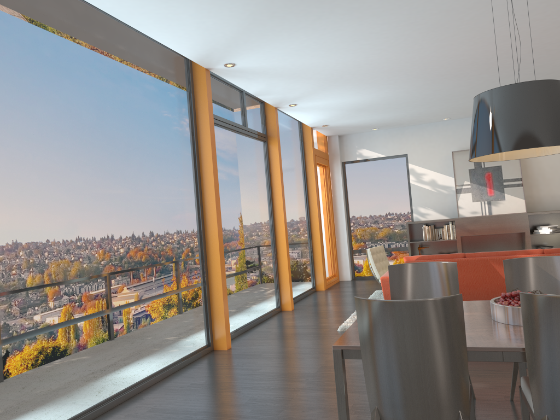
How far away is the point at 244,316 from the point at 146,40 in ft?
11.5

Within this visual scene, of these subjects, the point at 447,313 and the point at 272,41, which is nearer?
the point at 447,313

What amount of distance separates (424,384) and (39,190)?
277 cm

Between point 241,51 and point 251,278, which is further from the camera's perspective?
point 251,278

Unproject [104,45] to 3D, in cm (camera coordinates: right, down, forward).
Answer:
(-151, -138, 415)

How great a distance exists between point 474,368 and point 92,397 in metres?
3.05

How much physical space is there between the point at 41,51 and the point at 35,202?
3.63ft

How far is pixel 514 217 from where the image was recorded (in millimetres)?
8819

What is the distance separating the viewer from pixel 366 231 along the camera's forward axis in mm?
10491

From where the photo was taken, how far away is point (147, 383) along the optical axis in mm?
4235

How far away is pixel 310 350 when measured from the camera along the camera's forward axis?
16.5ft

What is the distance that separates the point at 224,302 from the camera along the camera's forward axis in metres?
5.37

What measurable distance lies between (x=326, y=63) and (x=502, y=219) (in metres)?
5.17

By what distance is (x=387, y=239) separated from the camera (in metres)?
10.3

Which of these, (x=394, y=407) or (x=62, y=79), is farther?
(x=62, y=79)

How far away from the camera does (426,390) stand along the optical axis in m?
2.09

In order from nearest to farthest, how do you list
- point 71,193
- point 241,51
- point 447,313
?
point 447,313
point 71,193
point 241,51

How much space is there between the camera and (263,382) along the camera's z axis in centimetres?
413

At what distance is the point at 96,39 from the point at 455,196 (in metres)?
7.77

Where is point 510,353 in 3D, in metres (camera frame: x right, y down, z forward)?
(1.02, 0.65, 2.15)

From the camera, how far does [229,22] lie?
4299mm

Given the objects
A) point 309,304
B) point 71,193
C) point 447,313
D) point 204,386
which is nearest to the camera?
point 447,313

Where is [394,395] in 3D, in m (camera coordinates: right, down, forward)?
(0.51, 0.84, 2.15)
